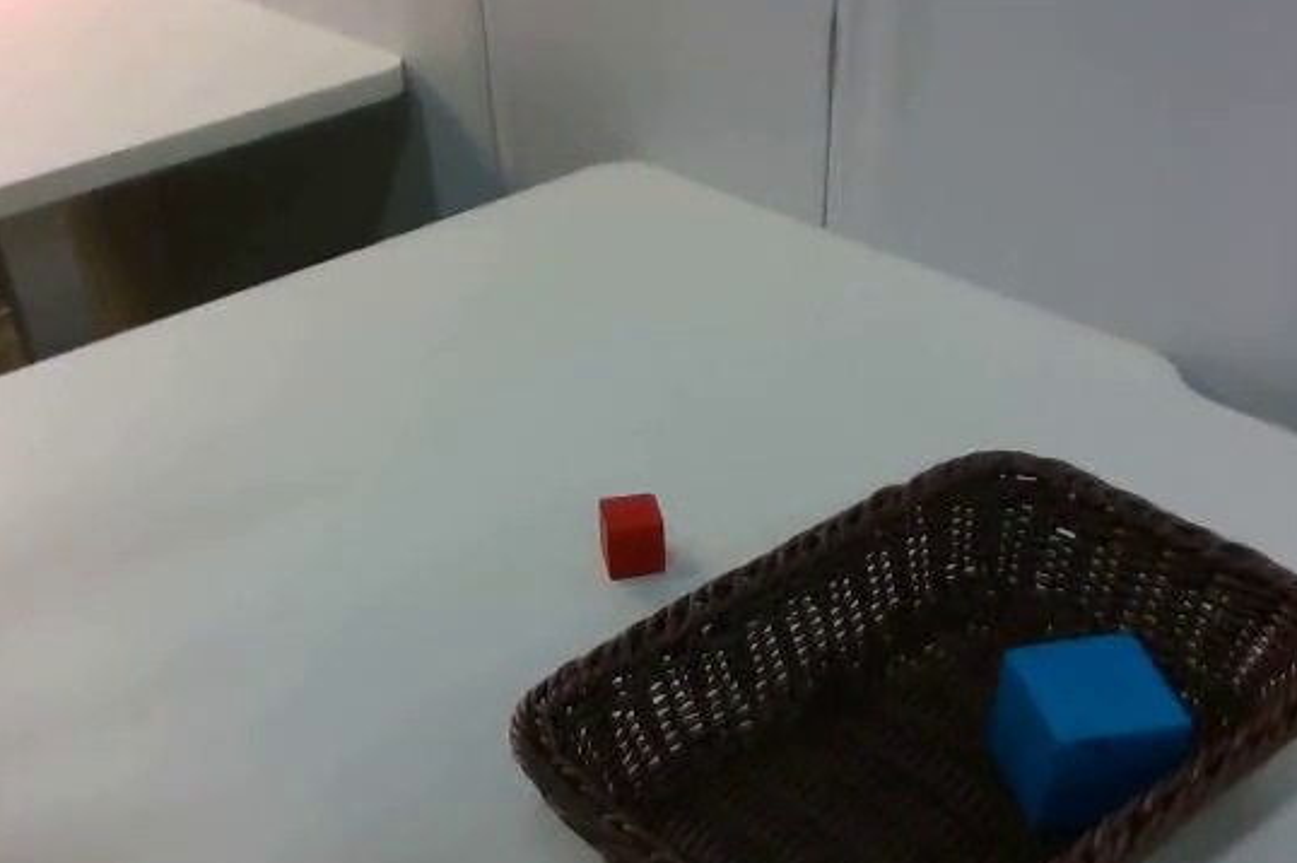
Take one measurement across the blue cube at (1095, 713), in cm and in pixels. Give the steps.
Physical size ≈ 6.9 cm
Opposite edges: (1000, 765), (1163, 677)
Size in pixels = √((1163 - 1000)² + (765 - 677)²) = 185 px
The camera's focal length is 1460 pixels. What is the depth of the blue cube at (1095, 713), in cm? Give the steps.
Distance = focal length · physical size / size in pixels = 1460 · 6.9 / 185 = 54.5 cm
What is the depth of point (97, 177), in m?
1.19
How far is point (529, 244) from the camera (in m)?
1.05
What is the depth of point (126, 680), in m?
0.68
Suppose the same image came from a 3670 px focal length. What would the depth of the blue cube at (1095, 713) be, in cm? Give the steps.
Distance = focal length · physical size / size in pixels = 3670 · 6.9 / 185 = 136.9 cm
